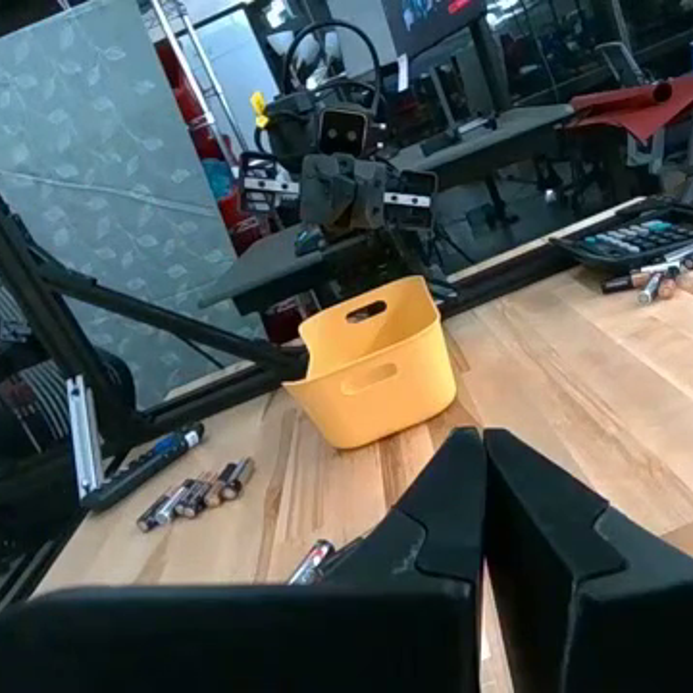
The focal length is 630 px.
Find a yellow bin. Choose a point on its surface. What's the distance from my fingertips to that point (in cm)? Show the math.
Where the fingertips would meet: at (491, 454), depth: about 10.9 cm
Yellow bin: at (376, 385), depth: about 51.1 cm
Ahead = object depth - fingertip depth = 51.1 - 10.9 = 40.2 cm
Right of the fingertips: about -5.5 cm
Down from the fingertips: about 1.3 cm
Total distance = sqrt(ahead^2 + right^2 + down^2) = sqrt(40.2^2 + (-5.5)^2 + 1.3^2) = 40.6 cm
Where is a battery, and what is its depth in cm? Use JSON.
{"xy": [322, 551], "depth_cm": 40.5}
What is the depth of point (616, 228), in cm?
76.5
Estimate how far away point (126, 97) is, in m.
2.07
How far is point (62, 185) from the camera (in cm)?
212.0
